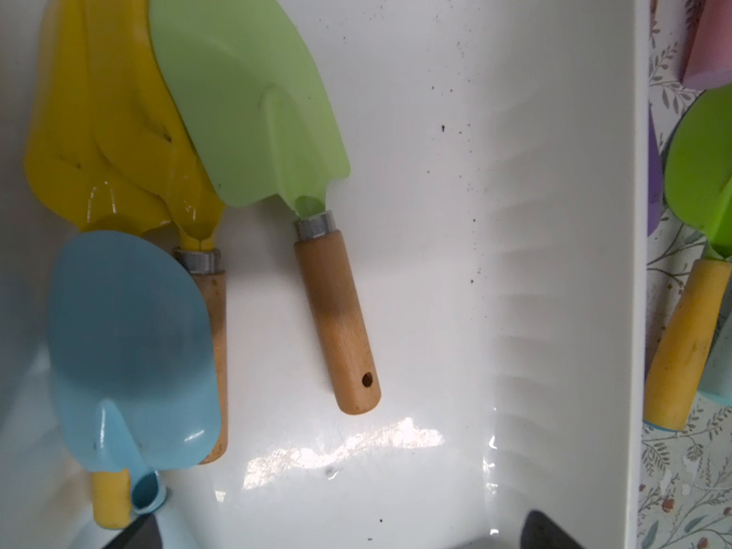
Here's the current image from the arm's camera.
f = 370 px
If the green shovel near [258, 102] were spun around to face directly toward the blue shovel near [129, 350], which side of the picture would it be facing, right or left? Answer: Left
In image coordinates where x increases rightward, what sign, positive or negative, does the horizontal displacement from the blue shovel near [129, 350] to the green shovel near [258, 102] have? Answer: Positive
